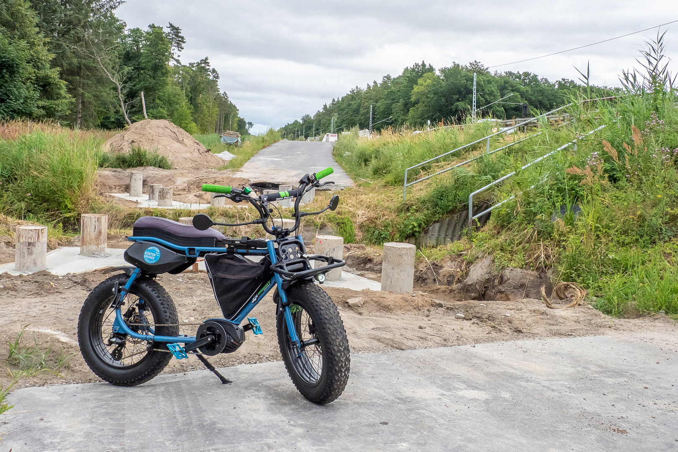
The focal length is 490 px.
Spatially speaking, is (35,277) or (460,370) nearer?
(460,370)

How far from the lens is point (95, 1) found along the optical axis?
3934 cm

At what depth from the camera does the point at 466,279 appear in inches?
262

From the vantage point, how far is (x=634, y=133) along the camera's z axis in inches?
238

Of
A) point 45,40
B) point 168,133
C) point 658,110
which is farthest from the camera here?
point 45,40

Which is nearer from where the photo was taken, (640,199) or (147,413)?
(147,413)

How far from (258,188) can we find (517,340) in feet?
8.47

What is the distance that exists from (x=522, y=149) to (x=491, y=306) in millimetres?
5569

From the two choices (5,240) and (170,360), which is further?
(5,240)

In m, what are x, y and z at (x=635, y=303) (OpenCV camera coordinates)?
(2.90, 0.75, 4.78)

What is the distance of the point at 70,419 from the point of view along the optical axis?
7.89ft

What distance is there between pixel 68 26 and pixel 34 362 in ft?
135

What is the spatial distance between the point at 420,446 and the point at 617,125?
6.20 meters

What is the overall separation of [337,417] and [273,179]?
13077 mm

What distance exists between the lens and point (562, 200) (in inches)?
251

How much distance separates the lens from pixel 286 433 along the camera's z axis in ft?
7.66

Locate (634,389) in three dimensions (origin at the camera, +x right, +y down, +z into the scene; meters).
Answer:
(1.82, 1.01, 3.01)

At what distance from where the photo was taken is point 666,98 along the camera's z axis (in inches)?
266

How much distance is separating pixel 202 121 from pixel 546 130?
6849 centimetres

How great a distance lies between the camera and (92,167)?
9414 mm

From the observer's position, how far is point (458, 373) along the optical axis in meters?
3.21

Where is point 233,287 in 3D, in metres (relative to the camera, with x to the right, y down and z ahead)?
(-0.60, 0.35, 2.79)

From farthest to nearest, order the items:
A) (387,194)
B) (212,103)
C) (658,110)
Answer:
1. (212,103)
2. (387,194)
3. (658,110)
